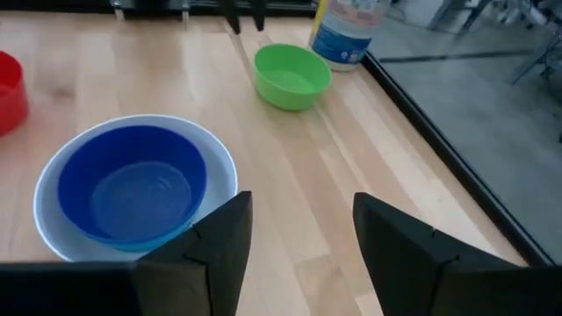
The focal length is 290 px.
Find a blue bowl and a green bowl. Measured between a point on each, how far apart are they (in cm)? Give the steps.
Blue bowl: at (133, 186), depth ≈ 29.1 cm
Green bowl: at (291, 75), depth ≈ 48.1 cm
Gap across the image ≈ 24.0 cm
Depth gap = 48.1 − 29.1 = 19.0 cm
Total distance = √(gap across the image² + depth gap²) = √(24.0² + 19.0²) = 30.6 cm
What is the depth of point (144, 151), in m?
0.30
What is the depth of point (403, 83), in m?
2.22
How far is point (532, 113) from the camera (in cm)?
238.0
